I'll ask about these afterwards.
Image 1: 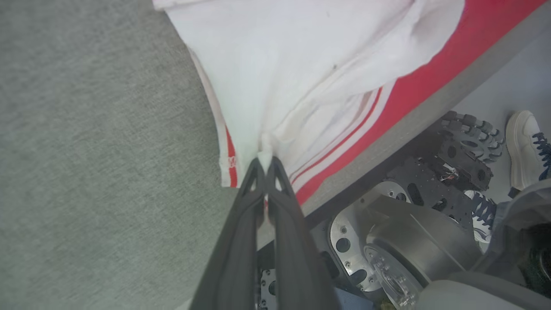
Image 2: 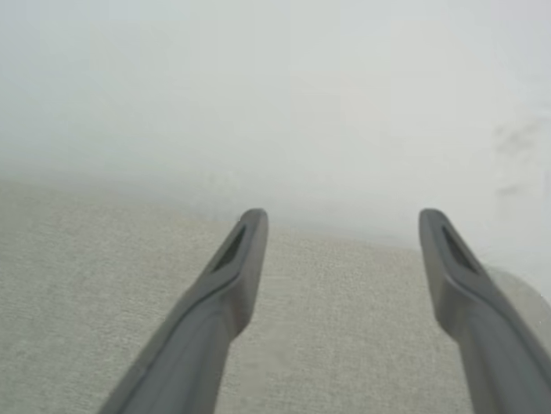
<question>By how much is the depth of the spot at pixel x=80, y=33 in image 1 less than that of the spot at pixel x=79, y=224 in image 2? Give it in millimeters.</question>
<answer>327 mm.</answer>
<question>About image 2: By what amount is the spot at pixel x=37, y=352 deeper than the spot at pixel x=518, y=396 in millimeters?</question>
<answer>~236 mm.</answer>
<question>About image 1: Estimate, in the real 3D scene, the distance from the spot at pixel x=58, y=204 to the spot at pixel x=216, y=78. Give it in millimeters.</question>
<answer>~101 mm.</answer>
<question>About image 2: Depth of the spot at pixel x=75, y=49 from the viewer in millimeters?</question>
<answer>~566 mm.</answer>
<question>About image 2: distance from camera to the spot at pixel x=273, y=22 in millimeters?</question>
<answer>~499 mm.</answer>
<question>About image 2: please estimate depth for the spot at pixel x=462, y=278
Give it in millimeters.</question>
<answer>~75 mm.</answer>
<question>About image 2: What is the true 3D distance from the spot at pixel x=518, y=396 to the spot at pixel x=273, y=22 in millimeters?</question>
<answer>~522 mm.</answer>
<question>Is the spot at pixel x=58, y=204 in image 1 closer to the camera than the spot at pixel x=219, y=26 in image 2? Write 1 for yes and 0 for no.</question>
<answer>1</answer>
